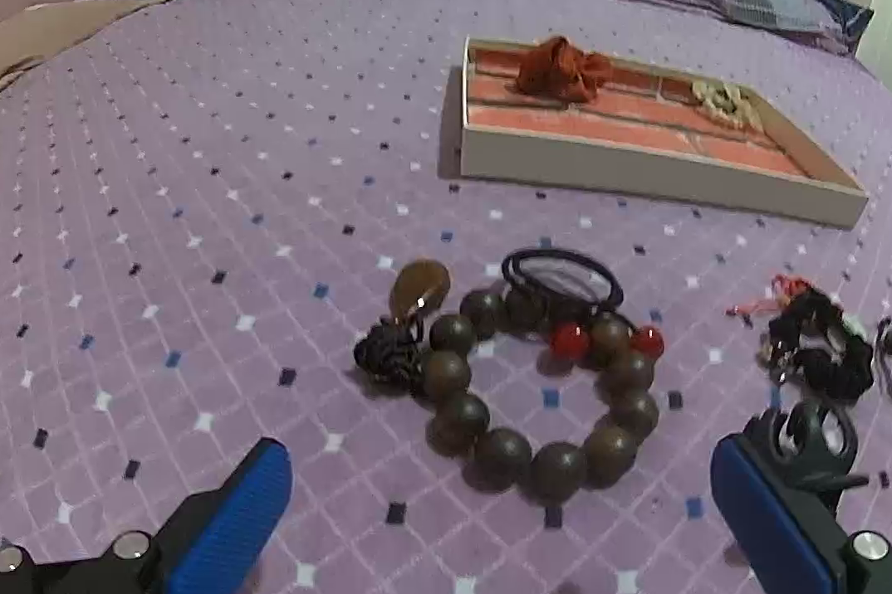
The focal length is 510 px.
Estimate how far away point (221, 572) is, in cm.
7.1
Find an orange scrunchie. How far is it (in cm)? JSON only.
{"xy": [559, 70], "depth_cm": 42.3}
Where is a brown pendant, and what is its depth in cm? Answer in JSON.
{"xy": [420, 288], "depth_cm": 22.4}
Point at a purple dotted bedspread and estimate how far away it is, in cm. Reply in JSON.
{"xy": [134, 273], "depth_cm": 21.6}
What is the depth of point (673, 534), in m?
0.157
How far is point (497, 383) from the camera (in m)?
0.200
